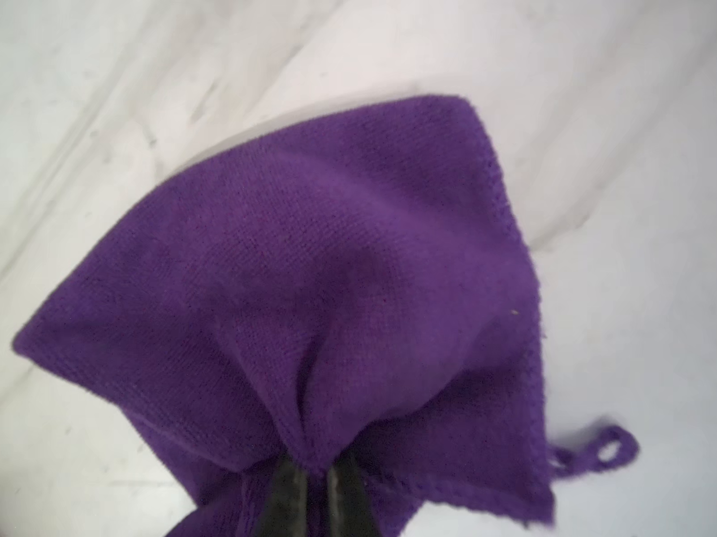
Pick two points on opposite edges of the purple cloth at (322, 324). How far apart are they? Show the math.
Real span ≈ 15.5 cm
Opposite edges: (20, 353), (537, 304)
Span in pixels = √((537 - 20)² + (353 - 304)²) = 519 px
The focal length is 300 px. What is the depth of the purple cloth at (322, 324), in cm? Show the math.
Distance = focal length × real span / span in pixels = 300 × 15.5 / 519 = 9.0 cm
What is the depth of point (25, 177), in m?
0.112
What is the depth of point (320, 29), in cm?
9.6
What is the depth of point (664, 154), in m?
0.086
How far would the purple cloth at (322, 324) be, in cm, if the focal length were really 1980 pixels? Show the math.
Distance = focal length × real span / span in pixels = 1980 × 15.5 / 519 = 59.1 cm
